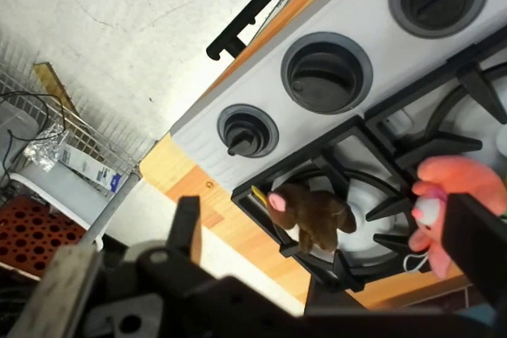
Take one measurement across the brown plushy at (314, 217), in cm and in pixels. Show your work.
Real size ≈ 6.1 cm
Edges: (281, 184), (338, 242)
Size in pixels = √((338 - 281)² + (242 - 184)²) = 81 px
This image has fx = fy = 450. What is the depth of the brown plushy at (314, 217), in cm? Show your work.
Distance = focal length · real size / size in pixels = 450 · 6.1 / 81 = 33.9 cm
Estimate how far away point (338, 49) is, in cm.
27.5
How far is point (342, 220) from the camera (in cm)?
31.5
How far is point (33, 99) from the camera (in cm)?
113.8
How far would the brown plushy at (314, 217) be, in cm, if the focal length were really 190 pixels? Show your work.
Distance = focal length · real size / size in pixels = 190 · 6.1 / 81 = 14.3 cm
